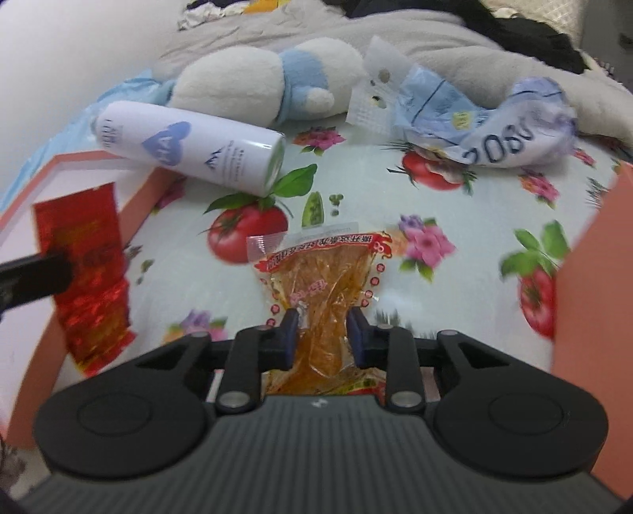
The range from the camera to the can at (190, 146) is 218 mm.
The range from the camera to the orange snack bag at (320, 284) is 144 mm.
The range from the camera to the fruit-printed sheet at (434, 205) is 240 mm.
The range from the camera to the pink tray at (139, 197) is 240 mm.
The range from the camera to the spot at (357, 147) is 297 mm.
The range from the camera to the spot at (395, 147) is 295 mm.
